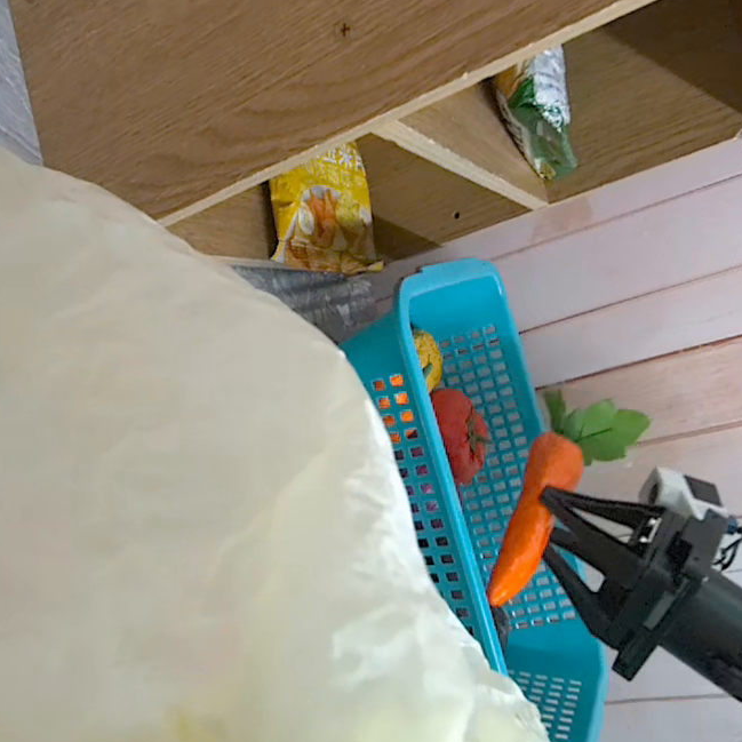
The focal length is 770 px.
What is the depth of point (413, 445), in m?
0.46
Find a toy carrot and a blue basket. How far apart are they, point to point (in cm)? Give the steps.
Toy carrot: pixel (558, 462), depth: about 55.3 cm
Blue basket: pixel (535, 643), depth: about 68.5 cm
Offset in the image plane: about 16.8 cm
Depth offset = 68.5 - 55.3 = 13.2 cm
Distance = sqrt(offset in the image plane^2 + depth offset^2) = sqrt(16.8^2 + 13.2^2) = 21.4 cm
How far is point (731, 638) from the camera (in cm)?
45.1
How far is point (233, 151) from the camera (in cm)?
32.5
